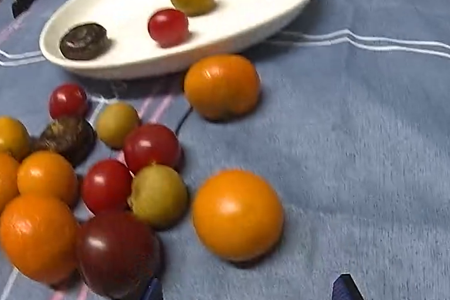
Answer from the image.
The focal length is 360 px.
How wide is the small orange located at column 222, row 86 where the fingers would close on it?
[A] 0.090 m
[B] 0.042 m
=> B
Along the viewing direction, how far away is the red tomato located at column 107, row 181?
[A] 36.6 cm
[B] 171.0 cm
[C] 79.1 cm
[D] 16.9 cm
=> D
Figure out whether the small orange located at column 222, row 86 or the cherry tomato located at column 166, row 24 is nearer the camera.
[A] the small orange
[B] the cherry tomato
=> A
